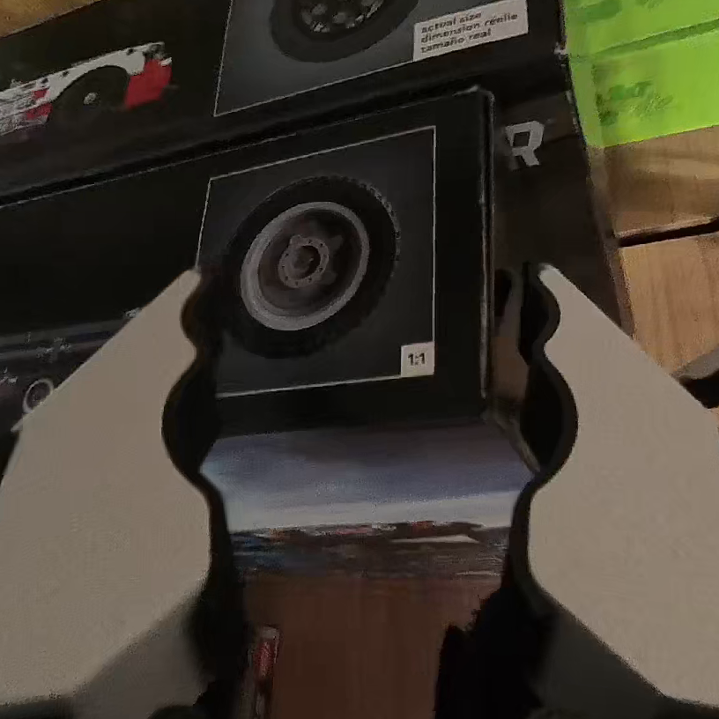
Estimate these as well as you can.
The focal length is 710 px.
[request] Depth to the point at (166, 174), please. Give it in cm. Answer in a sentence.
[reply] The distance between the lens and the point at (166, 174) is 17.6 cm.
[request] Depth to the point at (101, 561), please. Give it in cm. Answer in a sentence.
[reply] The distance between the lens and the point at (101, 561) is 7.5 cm.
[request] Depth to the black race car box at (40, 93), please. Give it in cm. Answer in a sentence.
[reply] The distance between the lens and the black race car box at (40, 93) is 21.4 cm.
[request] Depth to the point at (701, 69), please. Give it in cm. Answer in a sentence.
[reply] The distance between the lens and the point at (701, 69) is 37.8 cm.
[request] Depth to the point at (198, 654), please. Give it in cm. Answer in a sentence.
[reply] The distance between the lens and the point at (198, 654) is 7.2 cm.
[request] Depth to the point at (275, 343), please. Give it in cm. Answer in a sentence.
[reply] The distance between the lens and the point at (275, 343) is 14.3 cm.
